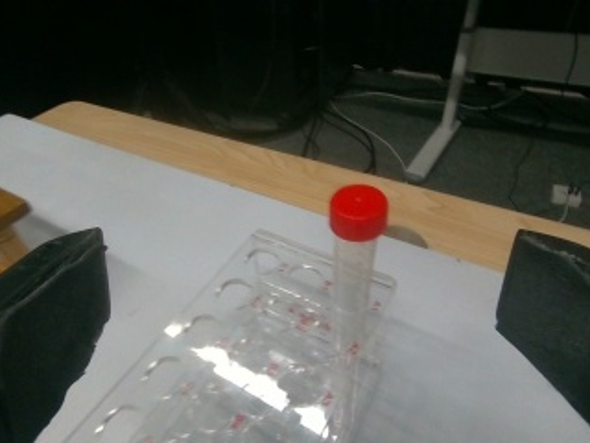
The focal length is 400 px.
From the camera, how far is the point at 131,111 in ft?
4.985

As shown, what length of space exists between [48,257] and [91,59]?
1.476 m

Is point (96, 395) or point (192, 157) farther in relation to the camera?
point (192, 157)

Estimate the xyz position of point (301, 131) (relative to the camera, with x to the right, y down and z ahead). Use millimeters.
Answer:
(24, -381, 1713)

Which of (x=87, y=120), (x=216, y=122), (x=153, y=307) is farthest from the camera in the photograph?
(x=216, y=122)

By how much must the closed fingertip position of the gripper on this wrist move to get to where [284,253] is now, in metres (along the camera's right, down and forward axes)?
(-0.005, 0.010, 0.093)

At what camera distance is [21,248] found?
24.5cm

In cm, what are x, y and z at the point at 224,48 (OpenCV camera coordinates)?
(-26.5, -64.2, 147.0)

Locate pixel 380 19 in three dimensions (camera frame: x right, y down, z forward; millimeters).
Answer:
(405, -963, 1941)

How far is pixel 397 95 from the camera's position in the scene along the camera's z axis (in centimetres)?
188.6

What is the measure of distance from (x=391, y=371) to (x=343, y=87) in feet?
6.224

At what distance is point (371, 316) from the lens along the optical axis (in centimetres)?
18.0

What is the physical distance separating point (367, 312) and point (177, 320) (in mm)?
85

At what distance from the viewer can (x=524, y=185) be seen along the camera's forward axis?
1357 millimetres

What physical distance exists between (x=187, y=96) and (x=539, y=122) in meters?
1.389

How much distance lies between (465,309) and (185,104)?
1475 millimetres

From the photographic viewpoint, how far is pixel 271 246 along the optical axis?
0.687 feet

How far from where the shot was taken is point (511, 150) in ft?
4.982

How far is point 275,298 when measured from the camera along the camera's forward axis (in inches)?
7.38

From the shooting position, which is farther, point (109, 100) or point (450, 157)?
point (450, 157)

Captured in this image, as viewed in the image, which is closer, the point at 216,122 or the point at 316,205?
the point at 316,205

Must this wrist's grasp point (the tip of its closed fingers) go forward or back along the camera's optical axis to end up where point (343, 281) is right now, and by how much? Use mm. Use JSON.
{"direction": "forward", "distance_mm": 54}

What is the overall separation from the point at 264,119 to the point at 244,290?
1.547m

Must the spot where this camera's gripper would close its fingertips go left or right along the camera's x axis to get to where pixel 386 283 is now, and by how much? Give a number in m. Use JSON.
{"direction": "right", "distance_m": 0.044}

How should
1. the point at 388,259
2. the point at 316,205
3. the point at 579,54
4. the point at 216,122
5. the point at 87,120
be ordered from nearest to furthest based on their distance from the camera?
1. the point at 388,259
2. the point at 316,205
3. the point at 87,120
4. the point at 579,54
5. the point at 216,122

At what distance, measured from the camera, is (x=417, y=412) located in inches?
8.45

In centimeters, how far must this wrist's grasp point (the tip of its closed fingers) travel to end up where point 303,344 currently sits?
7.2
